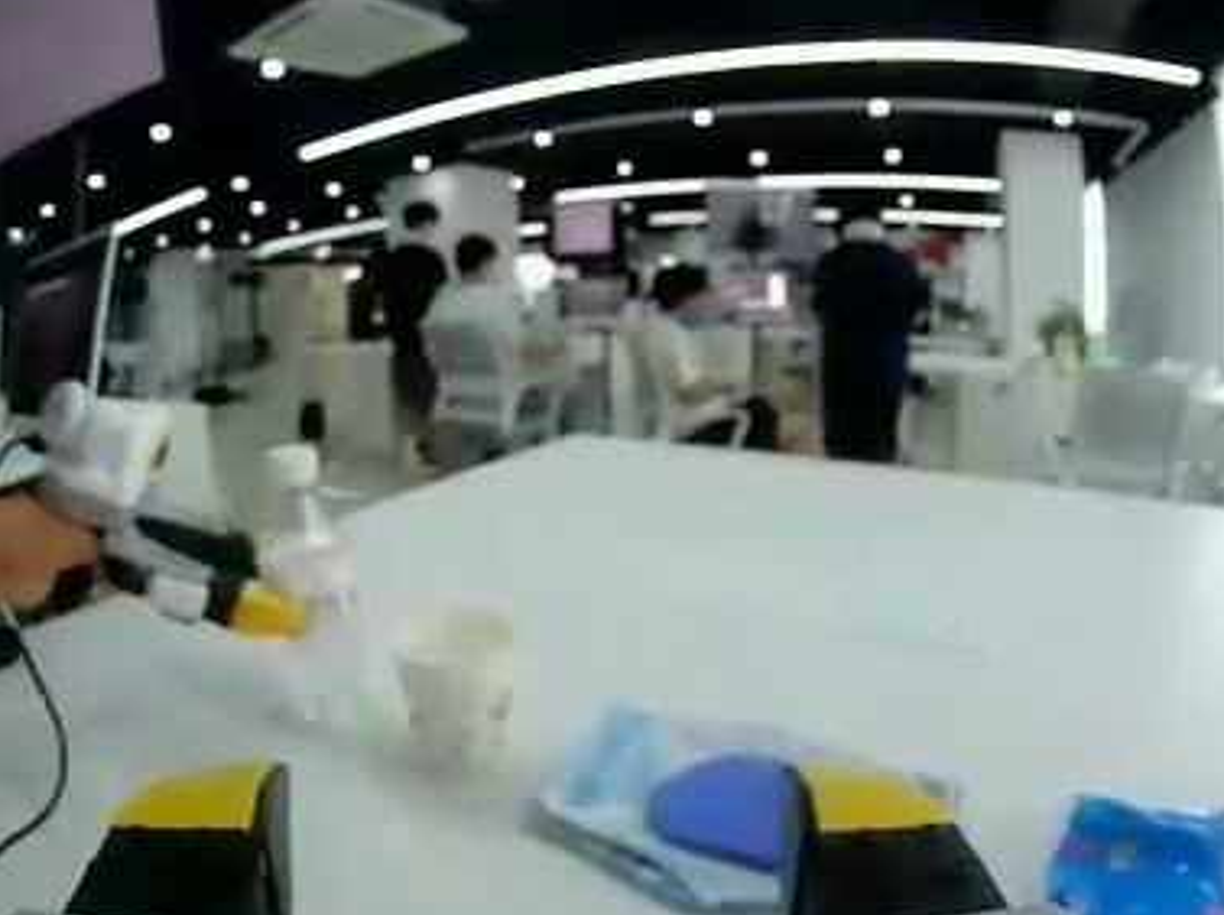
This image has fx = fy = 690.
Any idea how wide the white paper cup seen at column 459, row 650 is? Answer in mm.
56 millimetres
